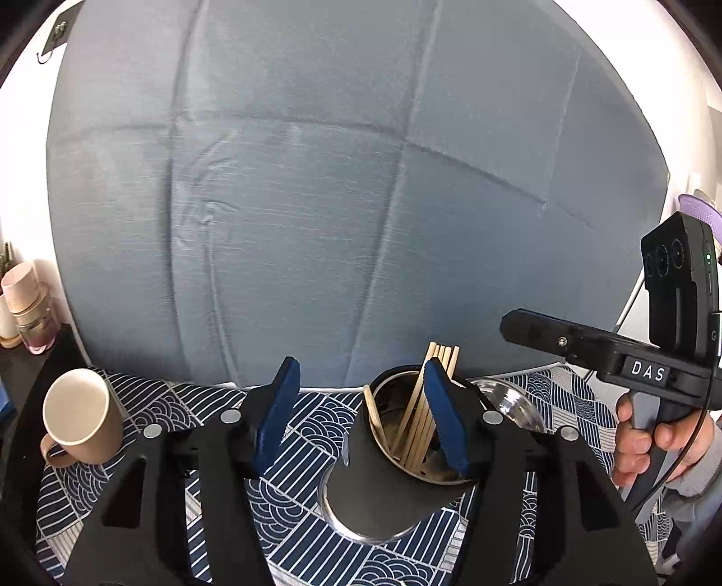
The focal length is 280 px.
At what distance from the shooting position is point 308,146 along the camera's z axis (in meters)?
0.197

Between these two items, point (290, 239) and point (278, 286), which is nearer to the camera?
point (290, 239)

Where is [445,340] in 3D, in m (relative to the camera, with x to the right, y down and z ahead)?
(0.114, 0.063, 0.358)

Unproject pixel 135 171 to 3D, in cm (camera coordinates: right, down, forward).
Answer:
(-19.7, -10.8, 16.6)

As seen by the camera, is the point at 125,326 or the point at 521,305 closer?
the point at 125,326

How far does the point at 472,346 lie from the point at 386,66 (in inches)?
14.50

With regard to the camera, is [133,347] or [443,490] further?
[133,347]

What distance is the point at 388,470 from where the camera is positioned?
5.26 inches

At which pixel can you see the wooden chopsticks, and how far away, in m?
[419, 429], 0.201 m

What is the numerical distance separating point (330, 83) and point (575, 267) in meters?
0.437

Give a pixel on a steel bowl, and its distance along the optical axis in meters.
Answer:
(510, 401), 0.377 meters

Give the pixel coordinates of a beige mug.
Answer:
[84, 413]

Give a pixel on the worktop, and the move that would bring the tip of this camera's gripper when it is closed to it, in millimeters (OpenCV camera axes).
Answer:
[316, 419], offset (-54, 124, 191)

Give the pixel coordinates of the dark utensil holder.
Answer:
(384, 487)

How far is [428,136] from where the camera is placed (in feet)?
0.696

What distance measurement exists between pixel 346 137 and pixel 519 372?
525 mm

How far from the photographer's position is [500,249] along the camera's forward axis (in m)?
0.297

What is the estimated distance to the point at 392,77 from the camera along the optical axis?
0.584ft

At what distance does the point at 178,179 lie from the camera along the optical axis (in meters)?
0.184

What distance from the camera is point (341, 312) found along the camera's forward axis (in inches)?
11.52

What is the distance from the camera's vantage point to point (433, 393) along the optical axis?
0.357 ft

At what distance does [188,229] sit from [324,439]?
272 mm
